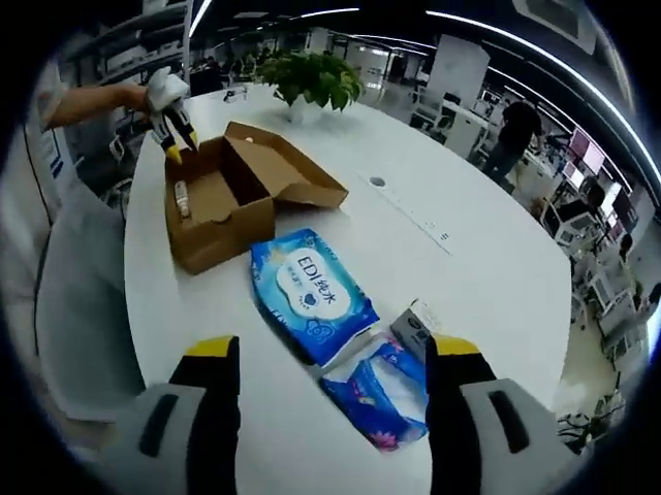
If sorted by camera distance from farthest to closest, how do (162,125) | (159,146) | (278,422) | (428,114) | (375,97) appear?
1. (375,97)
2. (428,114)
3. (159,146)
4. (162,125)
5. (278,422)

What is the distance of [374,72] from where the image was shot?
444.1cm

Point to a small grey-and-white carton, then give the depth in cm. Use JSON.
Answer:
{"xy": [415, 328], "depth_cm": 24.1}

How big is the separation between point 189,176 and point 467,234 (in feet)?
2.245

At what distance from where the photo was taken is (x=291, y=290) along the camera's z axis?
26.5 centimetres

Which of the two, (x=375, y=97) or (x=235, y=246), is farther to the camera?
(x=375, y=97)

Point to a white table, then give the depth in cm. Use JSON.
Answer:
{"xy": [485, 258], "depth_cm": 40.2}

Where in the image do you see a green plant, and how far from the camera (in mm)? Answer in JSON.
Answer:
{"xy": [308, 74], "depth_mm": 555}

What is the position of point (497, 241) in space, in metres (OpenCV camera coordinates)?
(0.434, -0.005, 0.449)

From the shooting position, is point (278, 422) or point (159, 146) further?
point (159, 146)

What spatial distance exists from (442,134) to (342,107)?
280.6cm

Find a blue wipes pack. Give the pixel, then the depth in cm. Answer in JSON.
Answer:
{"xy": [310, 293], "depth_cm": 26.6}

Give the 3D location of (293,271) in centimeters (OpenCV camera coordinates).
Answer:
(-4.9, 3.7, 28.2)

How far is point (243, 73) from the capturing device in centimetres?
430.1

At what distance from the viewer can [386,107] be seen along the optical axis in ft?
13.186

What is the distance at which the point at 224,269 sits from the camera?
31.1cm

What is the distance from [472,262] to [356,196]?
293 mm

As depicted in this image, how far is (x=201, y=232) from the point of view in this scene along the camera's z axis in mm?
254

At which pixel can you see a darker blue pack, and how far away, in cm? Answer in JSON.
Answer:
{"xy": [380, 397], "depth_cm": 17.4}

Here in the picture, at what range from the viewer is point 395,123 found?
3.046ft

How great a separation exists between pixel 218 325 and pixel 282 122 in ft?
2.492

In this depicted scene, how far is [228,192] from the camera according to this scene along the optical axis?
1.399ft
